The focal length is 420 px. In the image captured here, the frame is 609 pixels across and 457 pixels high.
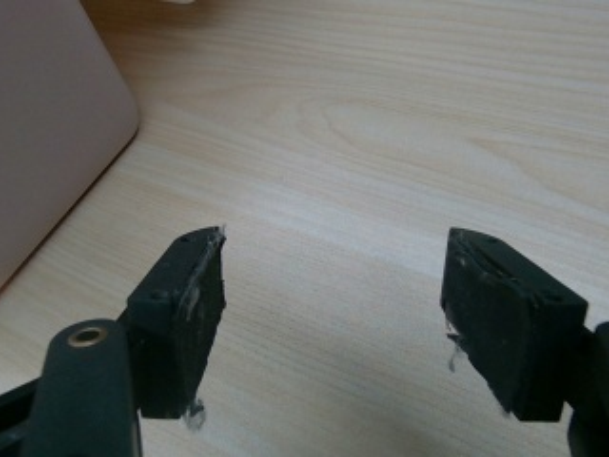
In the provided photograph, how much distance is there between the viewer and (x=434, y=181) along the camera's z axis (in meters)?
0.173

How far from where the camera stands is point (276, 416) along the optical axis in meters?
0.133

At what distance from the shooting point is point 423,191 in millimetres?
172

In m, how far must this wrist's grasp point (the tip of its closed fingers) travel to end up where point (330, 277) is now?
0.046

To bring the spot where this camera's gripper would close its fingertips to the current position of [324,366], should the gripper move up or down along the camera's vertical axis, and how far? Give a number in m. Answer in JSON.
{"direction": "down", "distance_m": 0.040}

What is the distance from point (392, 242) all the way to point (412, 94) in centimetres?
8.4

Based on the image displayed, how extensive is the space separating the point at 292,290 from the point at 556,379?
0.097 metres

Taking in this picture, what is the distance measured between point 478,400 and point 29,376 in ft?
0.514

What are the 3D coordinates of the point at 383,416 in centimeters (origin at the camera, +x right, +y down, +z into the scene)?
(2.5, 5.8, 12.9)

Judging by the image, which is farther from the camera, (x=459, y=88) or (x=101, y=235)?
(x=459, y=88)

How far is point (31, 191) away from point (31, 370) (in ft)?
0.231

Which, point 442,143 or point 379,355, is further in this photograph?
point 442,143

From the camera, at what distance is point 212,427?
13.3 cm

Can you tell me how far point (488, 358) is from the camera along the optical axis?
3.20 inches

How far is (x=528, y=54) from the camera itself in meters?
0.207

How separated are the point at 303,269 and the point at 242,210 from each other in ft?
0.131

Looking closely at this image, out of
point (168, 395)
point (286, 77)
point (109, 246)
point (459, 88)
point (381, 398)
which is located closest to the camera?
point (168, 395)

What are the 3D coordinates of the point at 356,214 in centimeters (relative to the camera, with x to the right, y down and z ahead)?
(2.1, -0.6, 17.0)

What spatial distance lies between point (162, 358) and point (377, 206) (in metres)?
0.120

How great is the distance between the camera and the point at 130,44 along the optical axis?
0.258 meters

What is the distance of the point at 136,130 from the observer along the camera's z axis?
0.208 meters

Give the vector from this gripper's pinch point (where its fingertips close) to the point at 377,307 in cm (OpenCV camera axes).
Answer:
(1.9, 2.2, 3.5)

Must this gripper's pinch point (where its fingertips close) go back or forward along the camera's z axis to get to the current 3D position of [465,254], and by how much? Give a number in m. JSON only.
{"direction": "back", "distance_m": 0.024}

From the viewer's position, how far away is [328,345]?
14.3cm

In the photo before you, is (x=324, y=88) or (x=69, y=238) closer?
(x=69, y=238)

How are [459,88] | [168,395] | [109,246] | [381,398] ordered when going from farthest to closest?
1. [459,88]
2. [109,246]
3. [381,398]
4. [168,395]

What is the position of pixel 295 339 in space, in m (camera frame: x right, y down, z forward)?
(-0.003, 0.039, 0.145)
